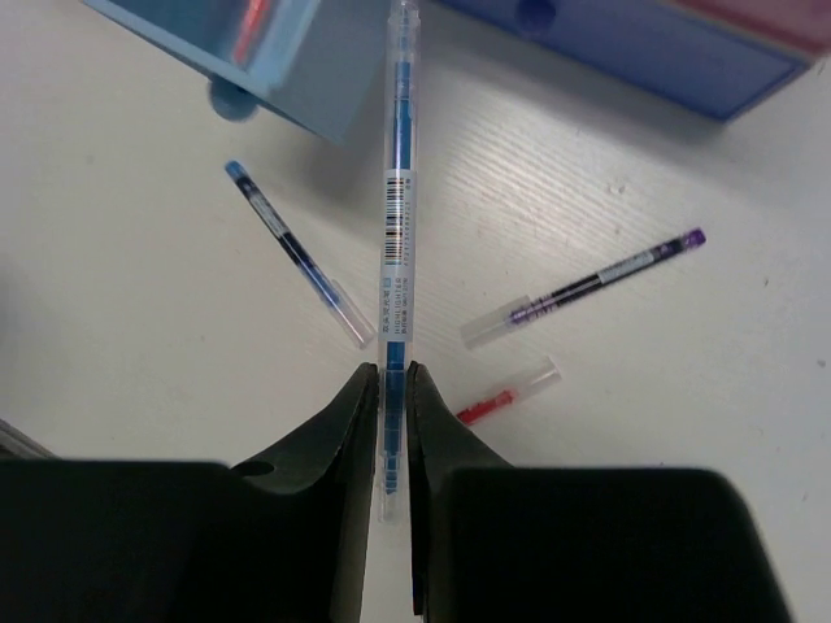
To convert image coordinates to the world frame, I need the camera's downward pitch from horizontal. About 79 deg
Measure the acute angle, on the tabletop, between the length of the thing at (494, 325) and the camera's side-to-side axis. About 26 deg
